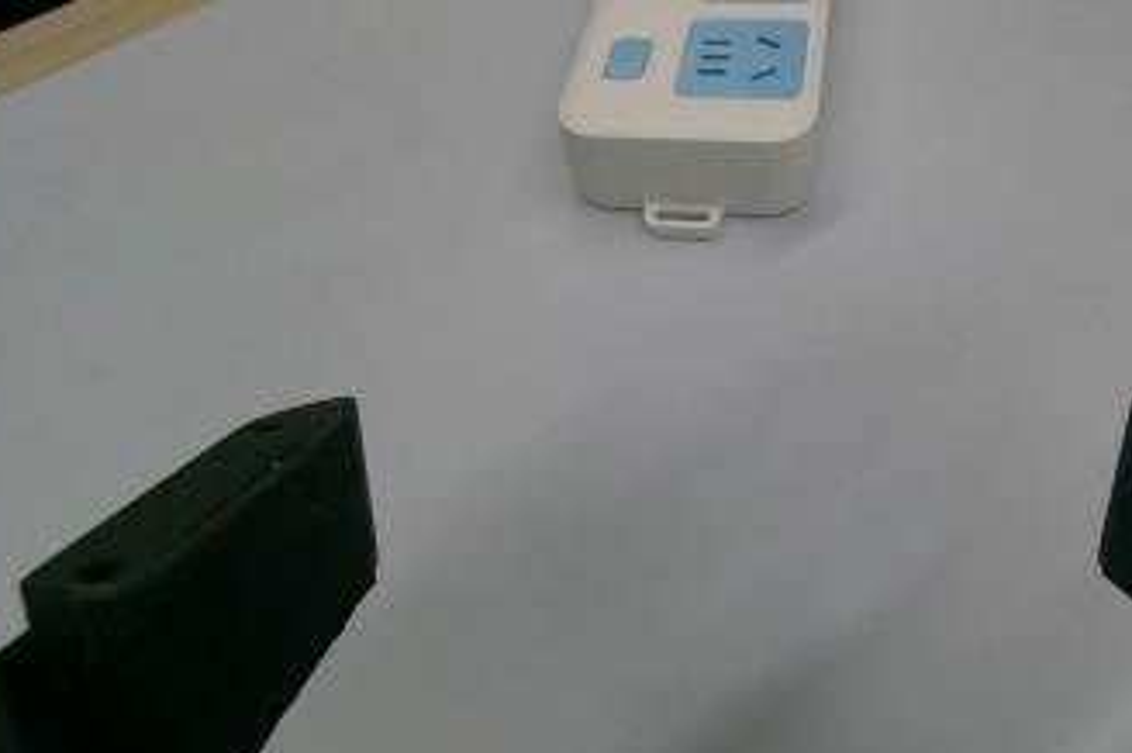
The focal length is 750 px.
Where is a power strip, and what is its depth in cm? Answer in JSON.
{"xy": [691, 101], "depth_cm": 20.0}
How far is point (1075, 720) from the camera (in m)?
0.143
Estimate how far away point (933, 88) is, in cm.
23.5
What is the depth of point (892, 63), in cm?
24.3
